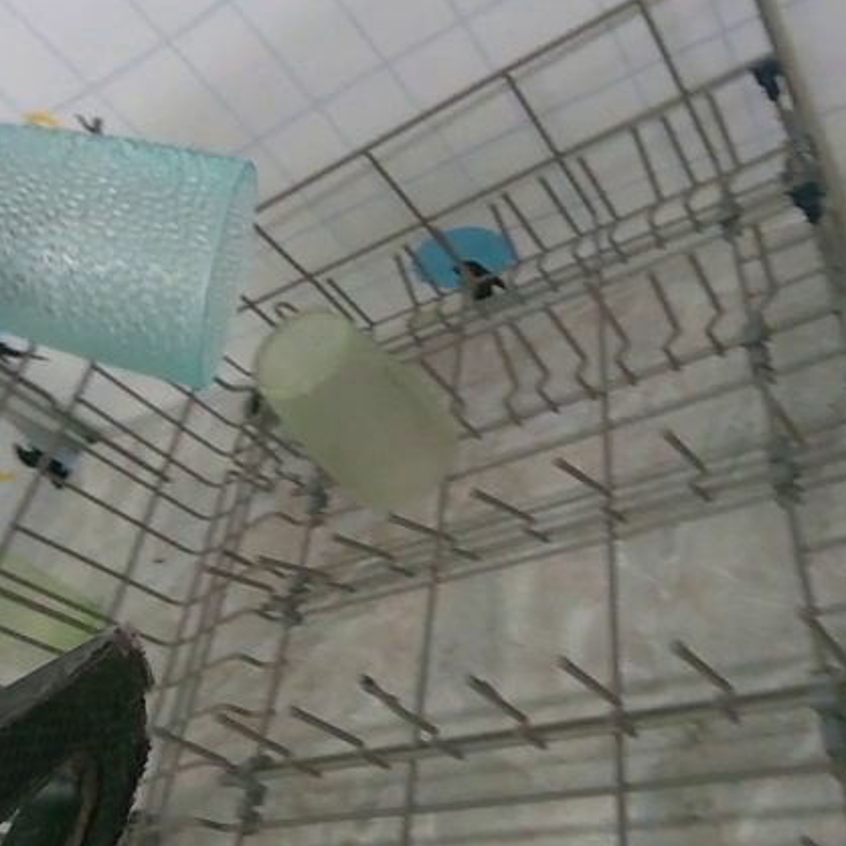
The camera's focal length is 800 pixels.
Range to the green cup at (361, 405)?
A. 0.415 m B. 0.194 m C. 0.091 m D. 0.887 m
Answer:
A. 0.415 m
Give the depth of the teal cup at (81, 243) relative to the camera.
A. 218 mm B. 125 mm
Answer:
A. 218 mm
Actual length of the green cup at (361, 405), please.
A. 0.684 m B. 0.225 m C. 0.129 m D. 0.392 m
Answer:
C. 0.129 m
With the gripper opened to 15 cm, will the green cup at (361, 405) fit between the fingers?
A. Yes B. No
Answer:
A. Yes
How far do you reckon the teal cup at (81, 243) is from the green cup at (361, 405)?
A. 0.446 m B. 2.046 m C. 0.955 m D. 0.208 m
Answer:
D. 0.208 m
